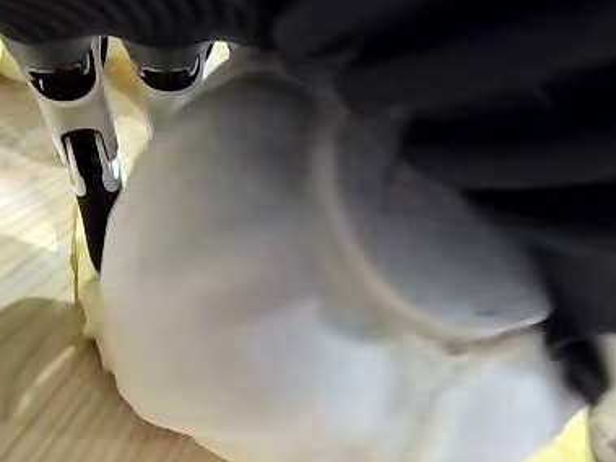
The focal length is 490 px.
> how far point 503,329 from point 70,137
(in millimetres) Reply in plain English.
Measured point to point, point 503,329 and point 70,137 are 113 mm apart.
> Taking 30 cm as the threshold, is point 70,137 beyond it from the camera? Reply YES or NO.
NO
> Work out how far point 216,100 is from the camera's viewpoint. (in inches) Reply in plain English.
The z-distance from the camera to point 216,100 is 3.1 in.
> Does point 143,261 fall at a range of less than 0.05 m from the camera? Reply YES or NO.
NO
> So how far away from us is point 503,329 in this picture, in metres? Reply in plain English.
From the lens, point 503,329 is about 0.071 m away.
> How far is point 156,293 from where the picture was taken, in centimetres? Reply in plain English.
The range from the camera to point 156,293 is 8.9 cm.
